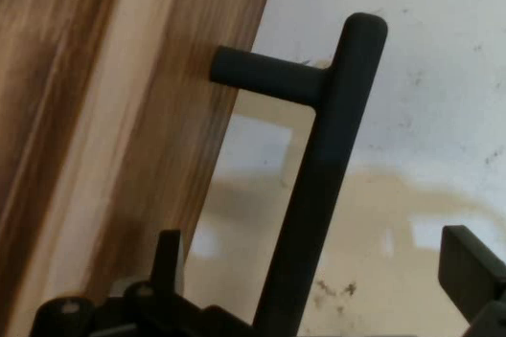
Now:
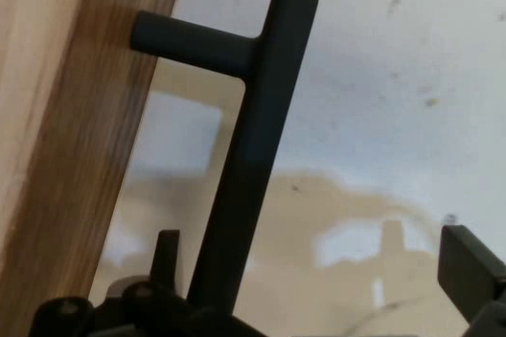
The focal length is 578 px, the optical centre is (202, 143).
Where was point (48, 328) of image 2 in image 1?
on the gripper
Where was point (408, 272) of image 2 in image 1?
out of view
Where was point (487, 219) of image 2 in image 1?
out of view
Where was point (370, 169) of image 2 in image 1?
out of view
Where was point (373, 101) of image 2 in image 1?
out of view
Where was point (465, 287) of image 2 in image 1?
on the gripper
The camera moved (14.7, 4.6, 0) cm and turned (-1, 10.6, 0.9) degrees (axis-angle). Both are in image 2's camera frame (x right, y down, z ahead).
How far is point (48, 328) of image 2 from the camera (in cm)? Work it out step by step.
Same point in image 1: it moves with the camera, so can't triangulate
Depth ~ 11.2 cm
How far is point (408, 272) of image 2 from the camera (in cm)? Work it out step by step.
Same point in image 1: out of view, so can't triangulate
Depth ~ 23.6 cm
